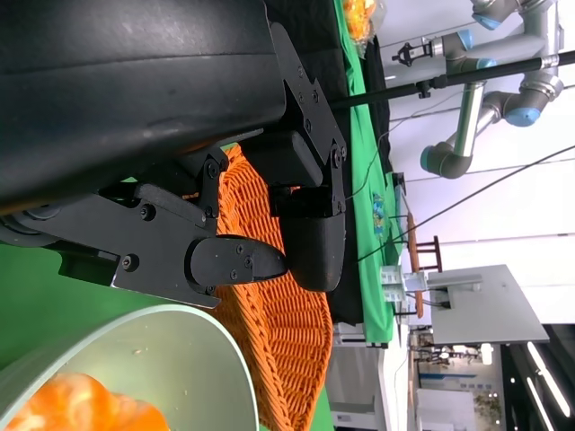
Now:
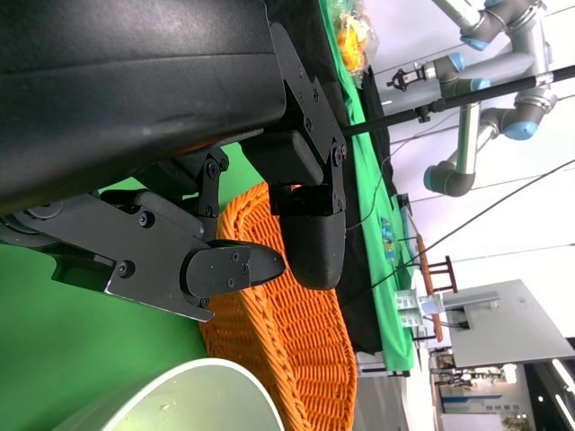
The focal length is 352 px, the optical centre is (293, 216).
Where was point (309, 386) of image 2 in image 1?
[285, 346]
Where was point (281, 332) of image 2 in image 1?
[262, 294]
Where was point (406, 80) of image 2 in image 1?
[412, 55]
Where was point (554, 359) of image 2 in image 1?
[529, 342]
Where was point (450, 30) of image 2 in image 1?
[463, 6]
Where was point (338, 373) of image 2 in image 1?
[314, 336]
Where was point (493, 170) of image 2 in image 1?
[490, 154]
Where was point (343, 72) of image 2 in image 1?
[347, 40]
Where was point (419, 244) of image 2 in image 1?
[409, 223]
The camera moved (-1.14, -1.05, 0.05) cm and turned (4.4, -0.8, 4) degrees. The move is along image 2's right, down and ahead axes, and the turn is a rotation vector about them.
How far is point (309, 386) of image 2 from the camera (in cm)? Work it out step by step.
In image 1: (285, 346)
Lens distortion: small
Without the rotation = (285, 346) rotated by (-4.4, 0.8, -4) degrees = (300, 378)
Disparity in x = 300 - 309 = -9 px, too small to triangulate
Depth ≈ 43.9 cm
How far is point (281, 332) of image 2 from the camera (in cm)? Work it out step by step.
In image 1: (262, 294)
Lens distortion: small
Without the rotation = (262, 294) rotated by (-4.4, 0.8, -4) degrees = (273, 325)
Disparity in x = 273 - 281 = -8 px, too small to triangulate
Depth ≈ 45.3 cm
